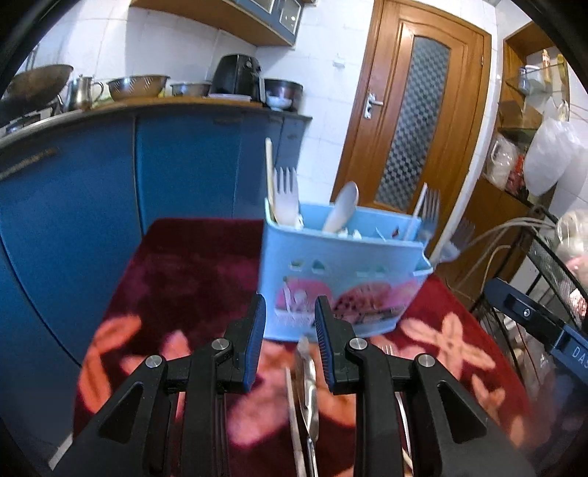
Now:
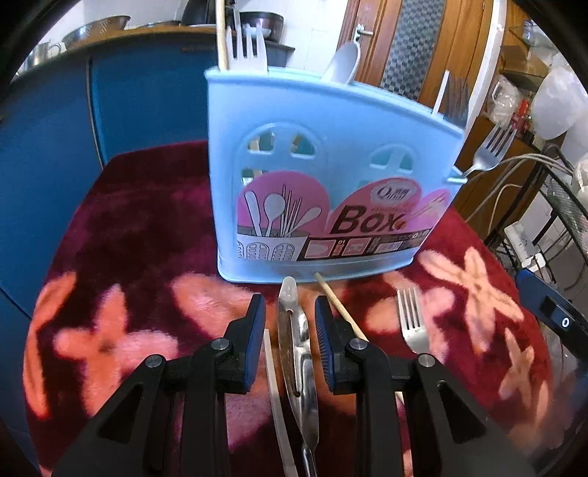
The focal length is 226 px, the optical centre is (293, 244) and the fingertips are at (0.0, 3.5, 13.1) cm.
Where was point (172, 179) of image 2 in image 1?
[214, 254]
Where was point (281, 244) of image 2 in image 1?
[301, 317]
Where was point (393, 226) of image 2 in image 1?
[374, 306]
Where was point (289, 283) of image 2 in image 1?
[303, 340]
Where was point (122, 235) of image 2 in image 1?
[178, 294]
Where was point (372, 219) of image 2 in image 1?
[359, 303]
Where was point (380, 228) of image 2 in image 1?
[365, 308]
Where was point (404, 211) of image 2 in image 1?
[380, 297]
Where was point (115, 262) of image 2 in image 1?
[174, 314]
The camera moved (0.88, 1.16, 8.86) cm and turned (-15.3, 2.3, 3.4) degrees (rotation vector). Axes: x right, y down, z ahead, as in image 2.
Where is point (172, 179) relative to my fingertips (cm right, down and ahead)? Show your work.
Same point in image 1: (214, 254)
Lens distortion: too large to triangulate
Depth ≈ 24.0 cm
Right of the camera ≈ -14.8 cm
Down from the camera ≈ -7.9 cm
From the fingertips = (right, down, depth) − fingertips = (-14.8, -7.9, 24.0) − (0.0, 3.5, 13.1) = (-14.8, -11.4, 10.9) cm
Would closing now pinch that exact spot? no
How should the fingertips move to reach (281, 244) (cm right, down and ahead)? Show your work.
Same point in image 1: (301, 317)
Lens distortion: small
With the camera's turn undone = (301, 317) rotated by (15.3, -2.3, -3.4) degrees = (294, 254)
Disparity in x = 294 − 281 = 13 px
Pixels from centre = 294 − 293 = 1 px
Depth = (focal length × move right − pixels from centre × move ahead) / disparity = (226 × 0.88 − 1 × 8.86) / 13 = (198.88 − 8.86) / 13 = 190.02 / 13 = 14.6 cm
Right of the camera = (x − centre x) × depth / focal length = (281 − 293) × 14.6 / 226 = -0.8 cm
Down from the camera = (y − centre y) × depth / focal length = (244 − 244) × 14.6 / 226 = 0.0 cm
From the fingertips = (right, down, depth) − fingertips = (-0.8, 0.0, 14.6) − (0.0, 3.5, 13.1) = (-0.8, -3.5, 1.5) cm
Would closing now pinch that exact spot? no
